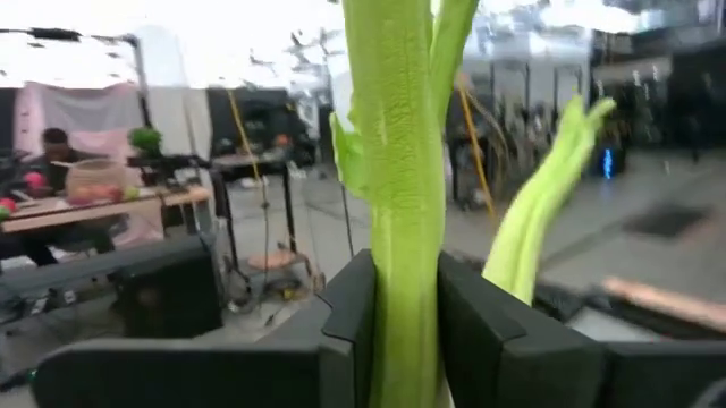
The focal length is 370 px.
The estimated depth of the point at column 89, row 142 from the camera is 287 centimeters.
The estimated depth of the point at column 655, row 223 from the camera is 352 centimeters.
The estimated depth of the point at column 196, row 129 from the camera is 339 centimeters.
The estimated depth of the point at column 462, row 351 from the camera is 7 centimeters.
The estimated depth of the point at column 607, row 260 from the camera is 284 centimeters.
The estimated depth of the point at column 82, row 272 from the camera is 216 centimeters.
